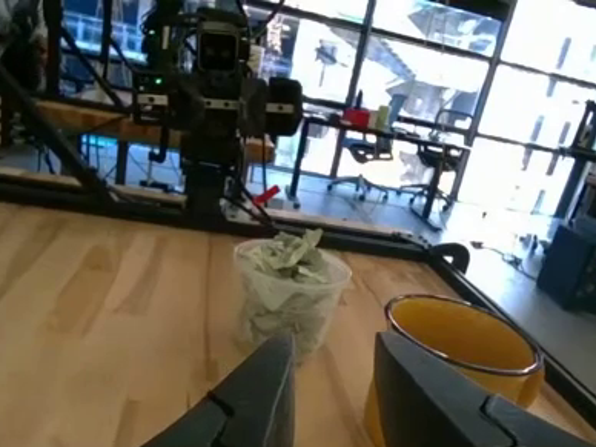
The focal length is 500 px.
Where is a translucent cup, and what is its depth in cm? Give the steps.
Pixel: (292, 306)
Endpoints: (241, 282), (332, 313)
Span in the image = sqrt((332 - 241)^2 + (313 - 282)^2) = 96 px
Physical span: about 8.4 cm
Distance = focal length * physical span / span in the image = 500 * 8.4 / 96 = 43.8 cm
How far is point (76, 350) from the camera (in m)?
0.40
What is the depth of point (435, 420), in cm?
7.0
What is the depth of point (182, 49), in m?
0.61
